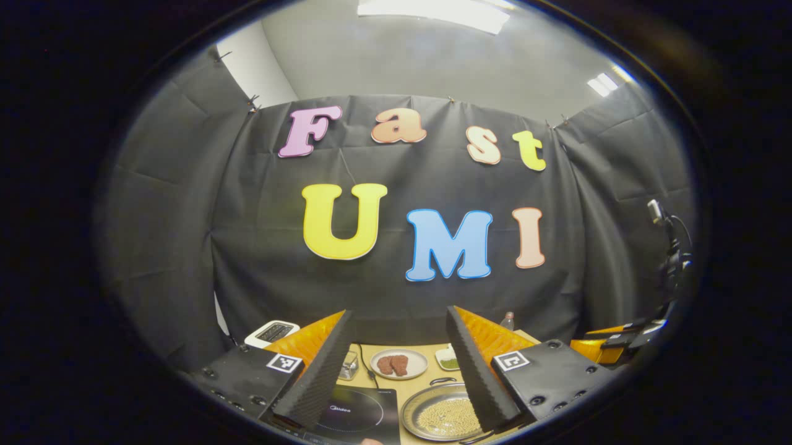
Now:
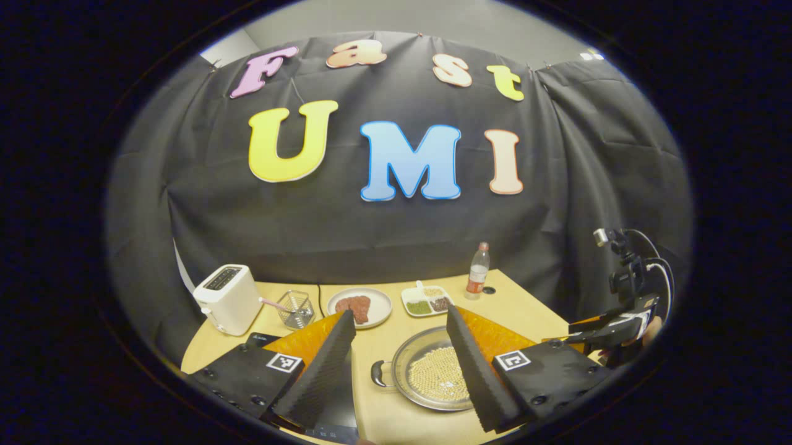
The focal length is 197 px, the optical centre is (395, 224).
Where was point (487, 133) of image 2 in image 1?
[515, 213]
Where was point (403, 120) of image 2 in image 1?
[442, 205]
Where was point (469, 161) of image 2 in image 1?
[499, 241]
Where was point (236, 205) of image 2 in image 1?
[287, 270]
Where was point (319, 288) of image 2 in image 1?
[360, 347]
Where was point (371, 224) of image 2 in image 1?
[414, 299]
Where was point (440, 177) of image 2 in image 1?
[474, 260]
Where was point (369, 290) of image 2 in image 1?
[407, 350]
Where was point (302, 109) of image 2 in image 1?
[354, 189]
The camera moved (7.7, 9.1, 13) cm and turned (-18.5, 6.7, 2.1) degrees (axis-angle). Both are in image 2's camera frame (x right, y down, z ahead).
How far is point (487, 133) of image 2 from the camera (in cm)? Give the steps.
Match in image 1: (515, 213)
Lens distortion: too large to triangulate
Depth ~ 70.9 cm
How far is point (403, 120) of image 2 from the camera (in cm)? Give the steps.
Match in image 1: (442, 205)
Lens distortion: too large to triangulate
Depth ~ 66.6 cm
